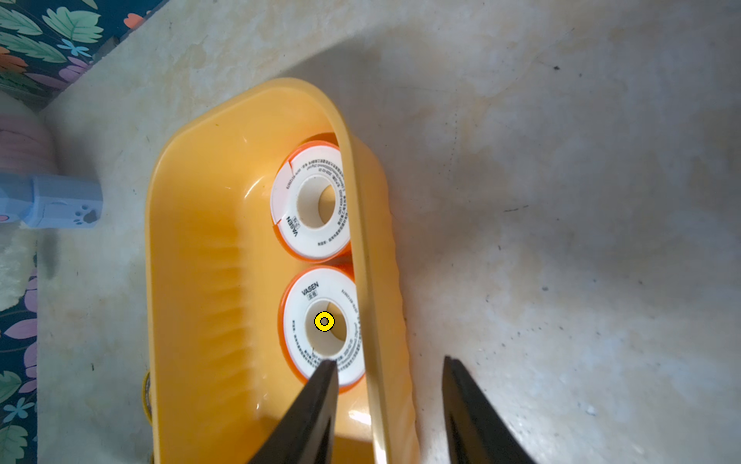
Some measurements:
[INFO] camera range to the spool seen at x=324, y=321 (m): 0.174
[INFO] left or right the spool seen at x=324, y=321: left
